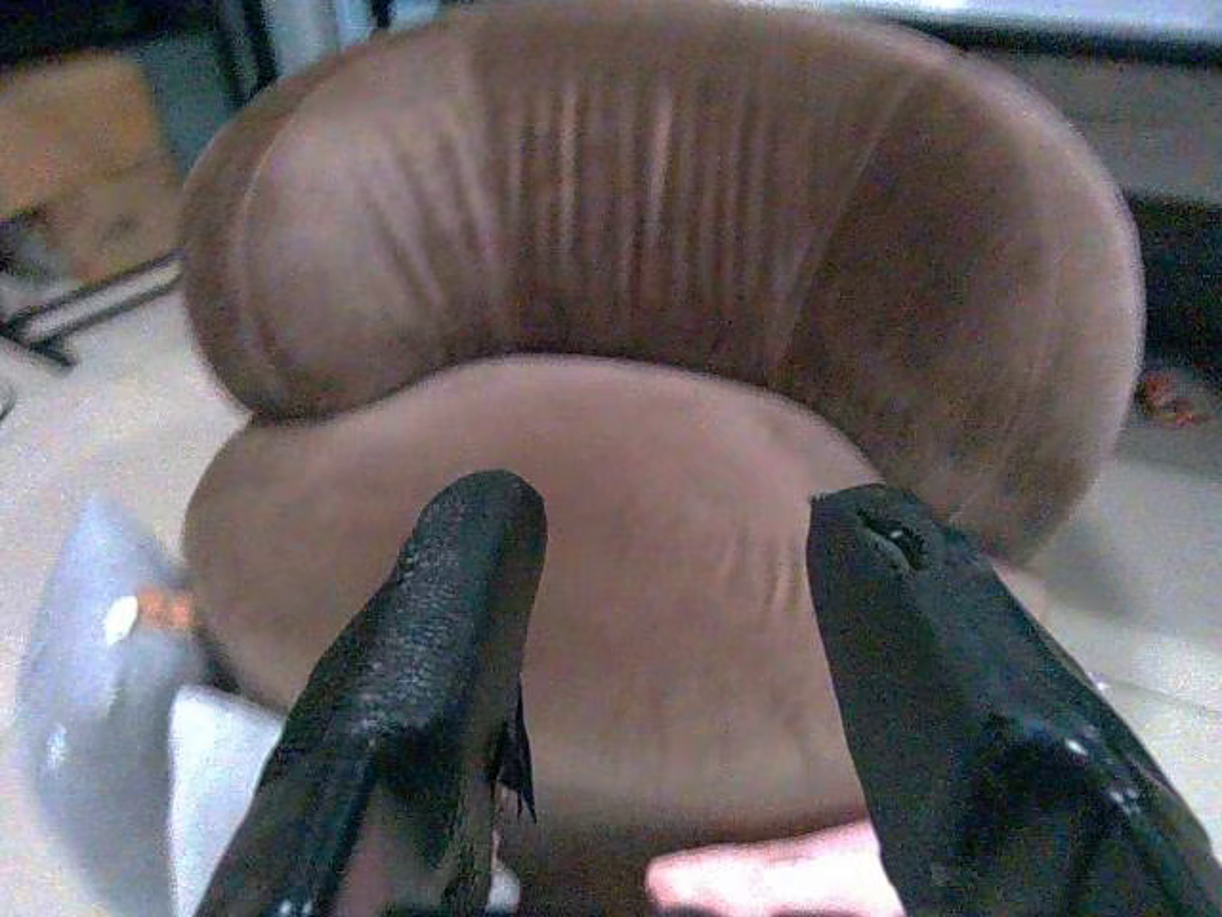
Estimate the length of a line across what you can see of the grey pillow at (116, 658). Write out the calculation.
Actual span ≈ 28.8 cm
Edges: (83, 869), (138, 526)
Apparent span = √((138 - 83)² + (869 - 526)²) = 347 px
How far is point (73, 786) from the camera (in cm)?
58.9
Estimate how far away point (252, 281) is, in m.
0.709
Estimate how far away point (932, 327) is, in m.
0.660
